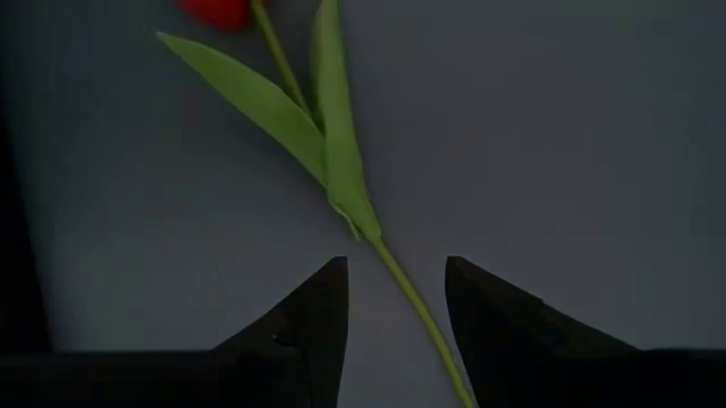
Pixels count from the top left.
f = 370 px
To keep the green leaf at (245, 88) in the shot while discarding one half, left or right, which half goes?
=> Right.
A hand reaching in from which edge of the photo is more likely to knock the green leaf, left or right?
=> Left.
